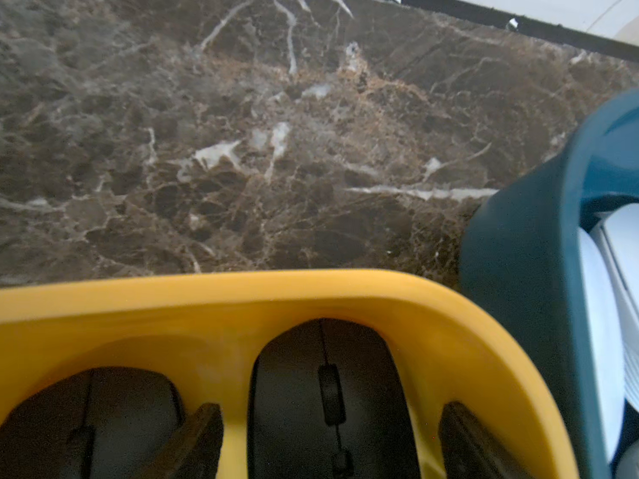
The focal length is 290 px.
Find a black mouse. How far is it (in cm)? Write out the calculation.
Pixel: (331, 444)
Edge pixels: (248, 416), (408, 416)
Apparent size = 408 - 248 = 160 px
Physical size ≈ 5.2 cm
Depth = focal length · physical size / apparent size = 290 · 5.2 / 160 = 9.4 cm
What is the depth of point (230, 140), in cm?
12.8
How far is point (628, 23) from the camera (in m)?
0.205
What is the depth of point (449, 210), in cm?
14.3
